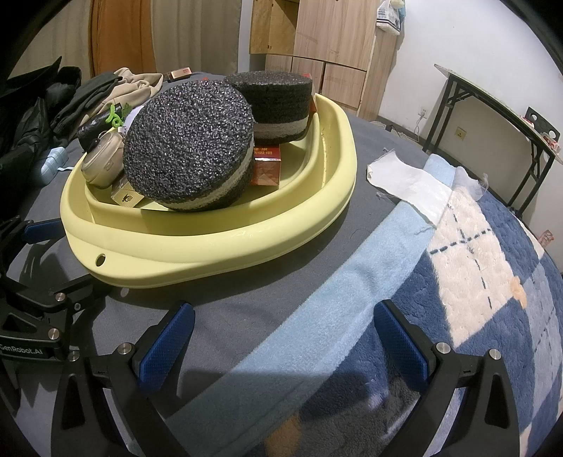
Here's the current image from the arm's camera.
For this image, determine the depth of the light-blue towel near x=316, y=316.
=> 10.6 cm.
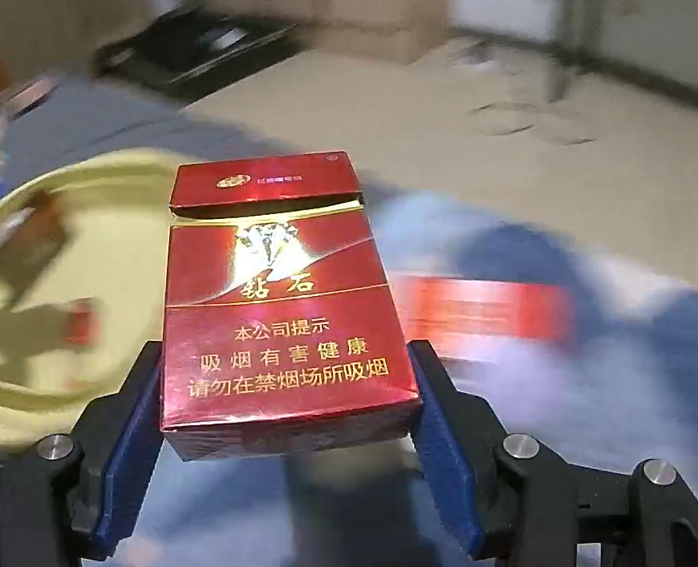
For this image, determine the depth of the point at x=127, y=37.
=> 193.3 cm.
